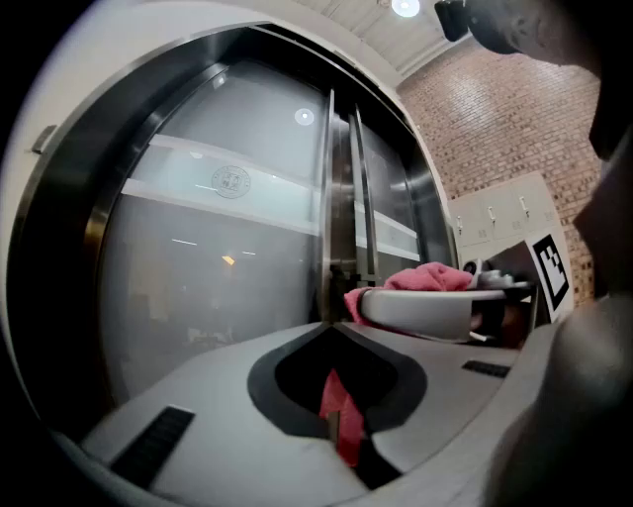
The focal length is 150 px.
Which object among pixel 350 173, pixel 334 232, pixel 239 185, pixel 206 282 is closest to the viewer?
pixel 206 282

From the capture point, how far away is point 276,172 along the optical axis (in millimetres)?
520

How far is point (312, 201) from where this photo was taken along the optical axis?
1.900 feet

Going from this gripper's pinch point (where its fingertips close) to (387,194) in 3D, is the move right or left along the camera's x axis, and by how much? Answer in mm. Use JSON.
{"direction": "right", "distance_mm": 429}

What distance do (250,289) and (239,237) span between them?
162 millimetres

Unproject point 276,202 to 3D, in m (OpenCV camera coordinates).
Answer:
(-0.163, -0.171, 0.501)

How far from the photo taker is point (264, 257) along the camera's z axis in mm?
448

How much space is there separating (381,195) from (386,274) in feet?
1.640

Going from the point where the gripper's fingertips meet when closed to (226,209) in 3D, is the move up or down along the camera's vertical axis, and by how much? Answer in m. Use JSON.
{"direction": "up", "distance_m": 0.183}

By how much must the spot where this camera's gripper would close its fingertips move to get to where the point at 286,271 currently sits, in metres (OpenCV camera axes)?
(-0.126, 0.015, 0.366)

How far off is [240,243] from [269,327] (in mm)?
272

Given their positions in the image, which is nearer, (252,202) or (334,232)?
(252,202)

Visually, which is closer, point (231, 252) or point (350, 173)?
point (231, 252)

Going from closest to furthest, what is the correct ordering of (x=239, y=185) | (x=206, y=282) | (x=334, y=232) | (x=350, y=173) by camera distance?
(x=206, y=282) → (x=239, y=185) → (x=334, y=232) → (x=350, y=173)

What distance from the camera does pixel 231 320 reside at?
364 millimetres

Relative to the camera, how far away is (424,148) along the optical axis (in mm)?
1209

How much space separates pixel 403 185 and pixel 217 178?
4.164 feet

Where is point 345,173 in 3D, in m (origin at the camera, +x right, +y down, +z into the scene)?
(0.118, -0.394, 0.706)

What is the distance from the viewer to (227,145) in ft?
1.407

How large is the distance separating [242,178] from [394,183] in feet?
3.401

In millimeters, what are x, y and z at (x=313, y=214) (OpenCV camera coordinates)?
(-37, -142, 568)

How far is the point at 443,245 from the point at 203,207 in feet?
4.603

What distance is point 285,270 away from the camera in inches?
18.70

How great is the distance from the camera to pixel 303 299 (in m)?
0.484

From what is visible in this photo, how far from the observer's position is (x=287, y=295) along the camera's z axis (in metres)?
0.461

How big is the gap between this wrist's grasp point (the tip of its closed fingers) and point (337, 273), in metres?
0.349
